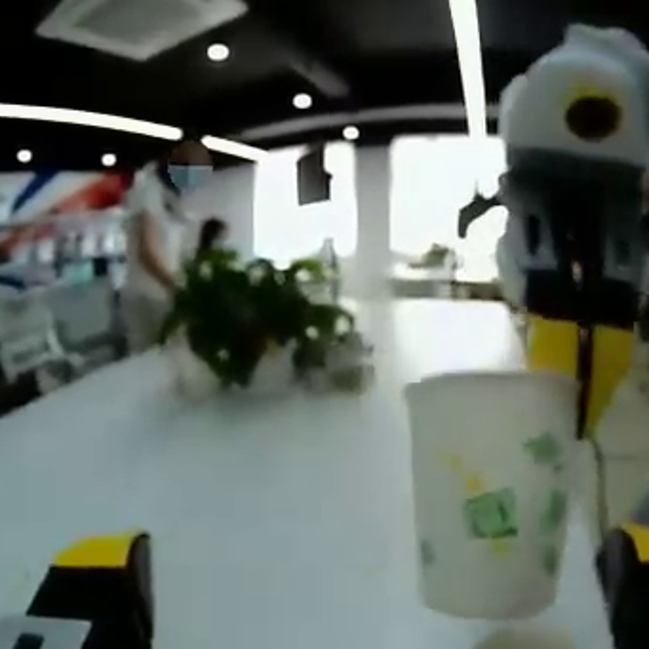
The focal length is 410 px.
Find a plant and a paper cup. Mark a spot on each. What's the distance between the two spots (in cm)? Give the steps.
Plant: pixel (238, 313), depth ~ 68.0 cm
Paper cup: pixel (491, 436), depth ~ 12.1 cm
Difference in the image plane ~ 29.1 cm
Depth difference = 68.0 - 12.1 = 55.9 cm
Distance = sqrt(difference in the image plane**2 + depth difference**2) = sqrt(29.1**2 + 55.9**2) = 63.0 cm
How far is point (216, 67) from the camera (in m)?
2.871
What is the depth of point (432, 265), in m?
3.997
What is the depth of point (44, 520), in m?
0.382
